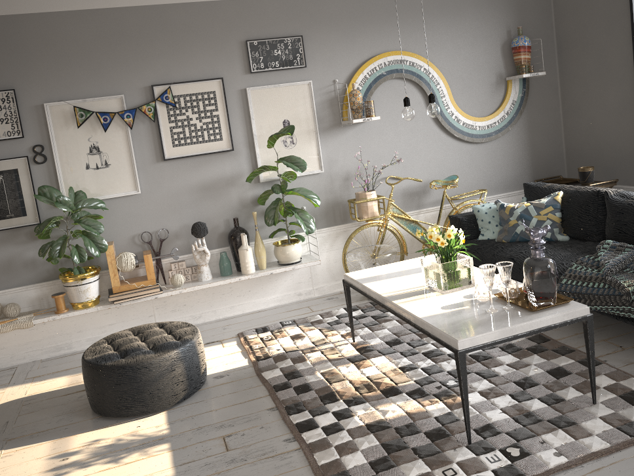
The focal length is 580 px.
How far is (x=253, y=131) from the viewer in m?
4.83

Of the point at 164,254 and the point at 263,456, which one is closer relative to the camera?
the point at 263,456

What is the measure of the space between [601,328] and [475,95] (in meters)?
2.60

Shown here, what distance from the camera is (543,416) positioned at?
2821mm

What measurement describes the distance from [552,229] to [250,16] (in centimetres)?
295

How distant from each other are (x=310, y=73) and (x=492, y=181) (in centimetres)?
211

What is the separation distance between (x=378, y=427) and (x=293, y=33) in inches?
131

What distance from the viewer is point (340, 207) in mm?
5207

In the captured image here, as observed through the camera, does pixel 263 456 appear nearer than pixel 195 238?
Yes

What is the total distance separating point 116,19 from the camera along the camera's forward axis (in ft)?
14.5

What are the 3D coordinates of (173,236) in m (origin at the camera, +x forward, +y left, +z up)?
(4.79, 1.19, 0.02)

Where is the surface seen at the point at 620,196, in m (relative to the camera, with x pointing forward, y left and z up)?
(3.99, -2.09, 0.29)

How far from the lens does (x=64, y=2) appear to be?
428cm

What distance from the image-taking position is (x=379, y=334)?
4107mm

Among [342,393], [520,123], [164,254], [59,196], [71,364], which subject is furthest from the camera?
[520,123]

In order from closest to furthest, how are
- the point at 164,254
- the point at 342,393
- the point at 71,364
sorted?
the point at 342,393
the point at 71,364
the point at 164,254

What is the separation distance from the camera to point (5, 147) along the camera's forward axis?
14.2ft

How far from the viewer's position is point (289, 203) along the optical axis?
495 centimetres

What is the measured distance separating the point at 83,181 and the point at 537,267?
134 inches

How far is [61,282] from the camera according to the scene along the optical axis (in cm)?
457

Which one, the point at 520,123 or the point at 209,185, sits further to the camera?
the point at 520,123

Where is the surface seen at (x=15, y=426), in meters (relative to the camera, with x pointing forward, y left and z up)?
(3.52, 1.79, -1.11)

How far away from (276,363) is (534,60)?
392 centimetres
